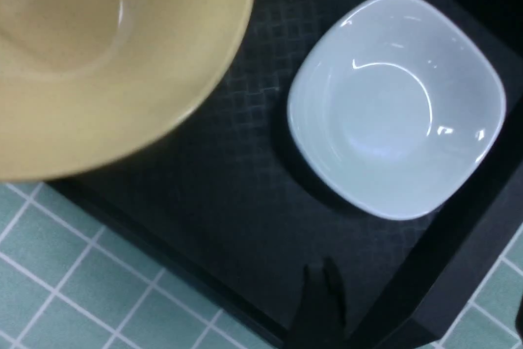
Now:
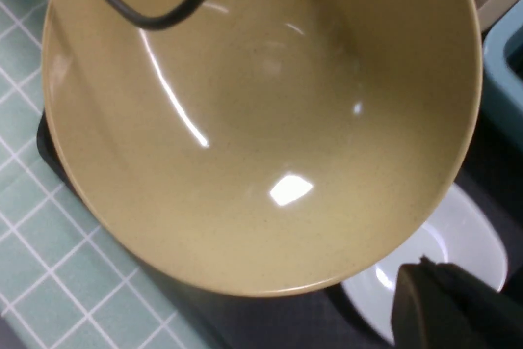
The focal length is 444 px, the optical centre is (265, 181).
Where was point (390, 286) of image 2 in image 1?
[361, 149]
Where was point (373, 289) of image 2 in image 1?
[341, 156]
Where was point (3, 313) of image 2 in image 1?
out of view
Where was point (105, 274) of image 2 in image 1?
out of view
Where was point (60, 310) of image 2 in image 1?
out of view
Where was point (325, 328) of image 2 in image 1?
[289, 211]
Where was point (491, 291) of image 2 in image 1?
on the gripper
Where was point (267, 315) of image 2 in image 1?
[217, 210]
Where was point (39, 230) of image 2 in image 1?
out of view
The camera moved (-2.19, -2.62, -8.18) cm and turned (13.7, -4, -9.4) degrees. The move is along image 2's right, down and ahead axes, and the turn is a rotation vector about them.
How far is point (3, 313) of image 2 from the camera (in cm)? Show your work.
Same point in image 1: out of view, so can't triangulate
Depth by eye: about 36.3 cm
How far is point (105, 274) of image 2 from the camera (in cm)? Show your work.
Same point in image 1: out of view, so can't triangulate
Depth by eye: about 37.5 cm
